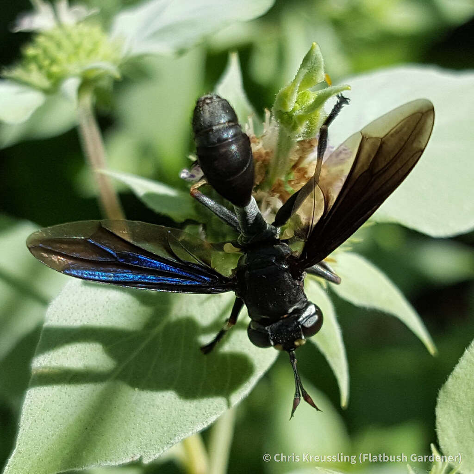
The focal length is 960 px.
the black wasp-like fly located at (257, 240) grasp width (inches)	1.0
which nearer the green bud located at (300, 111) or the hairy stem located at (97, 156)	green bud
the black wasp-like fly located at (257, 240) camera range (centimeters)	6.4
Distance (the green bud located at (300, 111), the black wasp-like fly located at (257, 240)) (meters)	0.009
